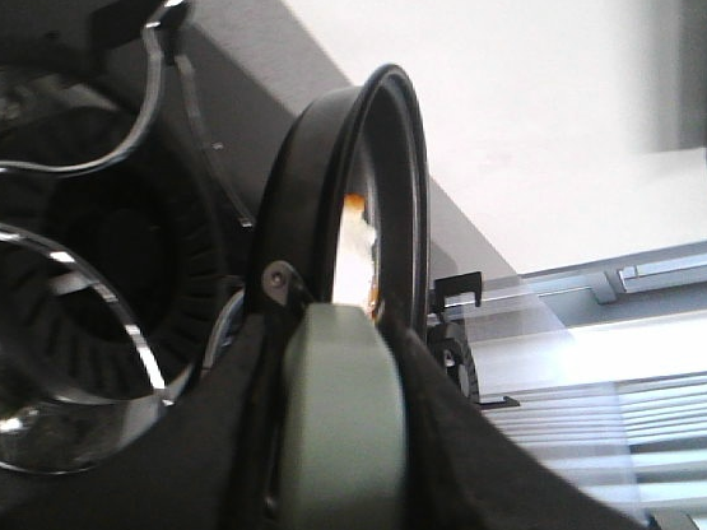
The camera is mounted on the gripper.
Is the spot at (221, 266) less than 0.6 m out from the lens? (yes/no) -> yes
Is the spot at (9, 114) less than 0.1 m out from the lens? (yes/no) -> no
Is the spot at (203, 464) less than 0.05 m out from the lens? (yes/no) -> no
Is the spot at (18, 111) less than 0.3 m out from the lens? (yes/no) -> yes
